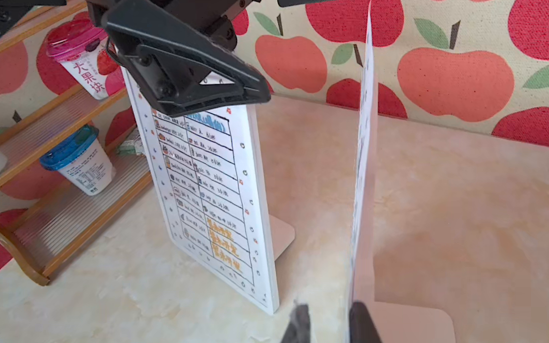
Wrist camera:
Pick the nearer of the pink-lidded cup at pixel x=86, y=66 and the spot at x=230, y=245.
spot at x=230, y=245
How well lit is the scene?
The scene is brightly and fairly evenly lit.
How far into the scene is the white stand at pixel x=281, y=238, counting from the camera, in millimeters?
518
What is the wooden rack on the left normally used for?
Holding or displaying small items
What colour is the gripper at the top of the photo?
Black
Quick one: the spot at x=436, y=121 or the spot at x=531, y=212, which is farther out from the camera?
spot at x=436, y=121
